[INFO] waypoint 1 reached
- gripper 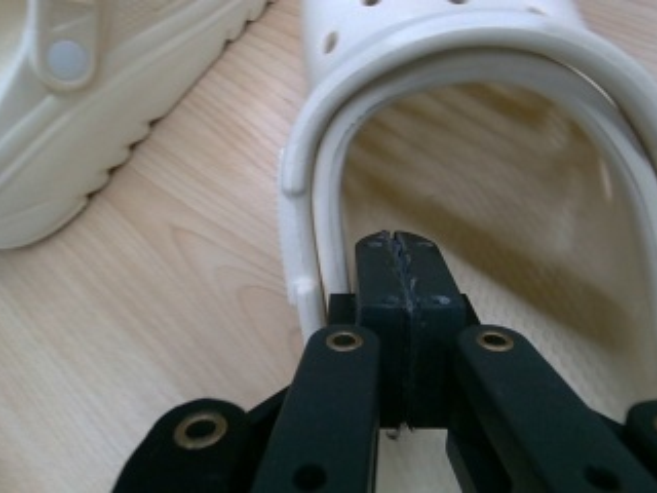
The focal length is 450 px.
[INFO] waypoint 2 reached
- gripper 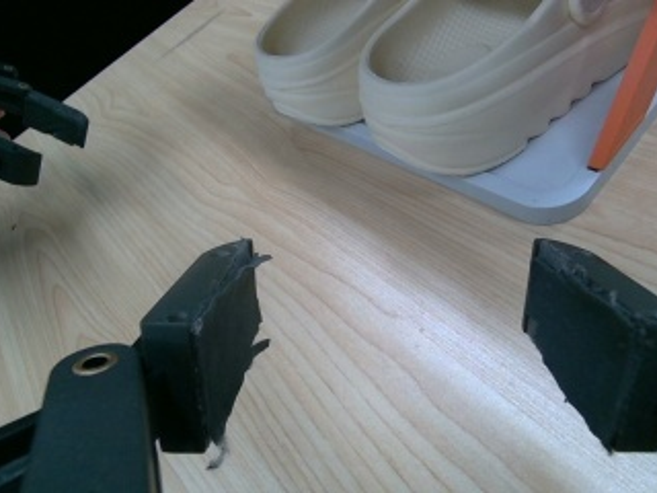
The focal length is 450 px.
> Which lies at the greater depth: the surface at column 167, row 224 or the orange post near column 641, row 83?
Looks like the surface at column 167, row 224.
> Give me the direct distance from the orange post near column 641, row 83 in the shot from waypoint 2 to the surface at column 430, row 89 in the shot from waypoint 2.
Just about 8.4 centimetres.
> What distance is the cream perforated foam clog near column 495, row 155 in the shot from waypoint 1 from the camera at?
18.0 centimetres, roughly.
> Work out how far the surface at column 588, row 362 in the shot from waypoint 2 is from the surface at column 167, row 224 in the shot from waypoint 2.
About 27.7 centimetres.
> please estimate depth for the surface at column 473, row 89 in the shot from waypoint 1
The depth is 19.2 centimetres.
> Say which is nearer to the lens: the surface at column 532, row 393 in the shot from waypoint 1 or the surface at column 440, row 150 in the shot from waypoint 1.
the surface at column 532, row 393 in the shot from waypoint 1
